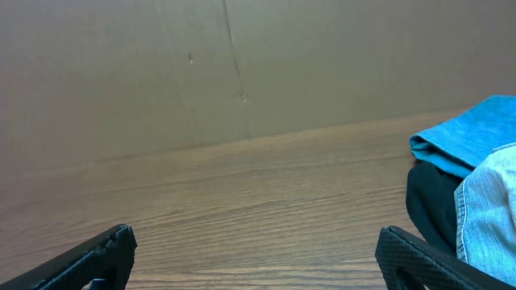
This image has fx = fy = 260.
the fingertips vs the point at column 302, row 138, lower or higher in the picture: lower
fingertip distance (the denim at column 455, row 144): 40 centimeters
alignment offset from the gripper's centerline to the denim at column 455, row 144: 28 centimeters to the right, then 8 centimeters down
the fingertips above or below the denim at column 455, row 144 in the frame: below
